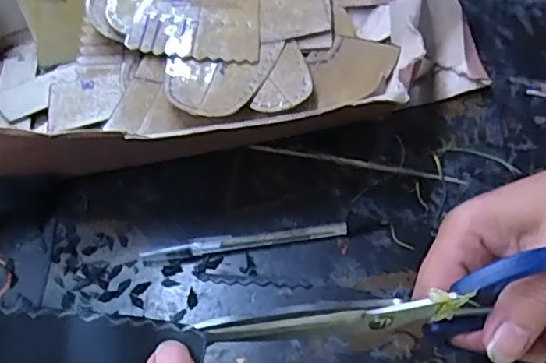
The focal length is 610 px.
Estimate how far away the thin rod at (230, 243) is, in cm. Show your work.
Endpoints: (138, 256), (348, 230)
Actual span ≈ 13.7 cm
Apparent span = √((348 - 138)² + (256 - 230)²) = 212 px
Depth = focal length × actual span / apparent span = 610 × 13.7 / 212 = 39.4 cm
